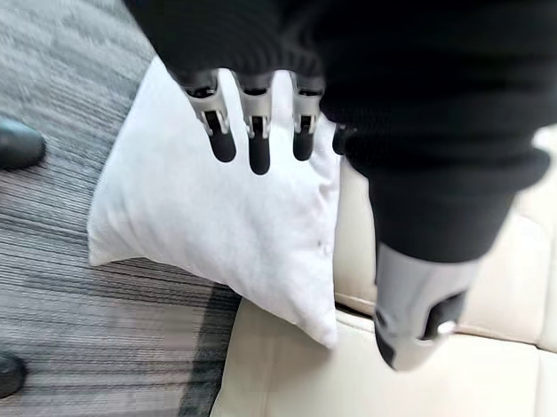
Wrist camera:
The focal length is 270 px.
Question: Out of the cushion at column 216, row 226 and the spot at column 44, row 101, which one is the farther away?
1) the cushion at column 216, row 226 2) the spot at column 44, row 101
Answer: 2

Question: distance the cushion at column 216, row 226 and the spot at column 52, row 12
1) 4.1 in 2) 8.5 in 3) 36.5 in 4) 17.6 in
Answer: 4

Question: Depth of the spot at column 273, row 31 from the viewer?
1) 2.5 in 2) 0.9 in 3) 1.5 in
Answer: 1

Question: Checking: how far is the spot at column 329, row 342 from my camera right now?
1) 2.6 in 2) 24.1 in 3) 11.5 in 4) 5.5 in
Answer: 3

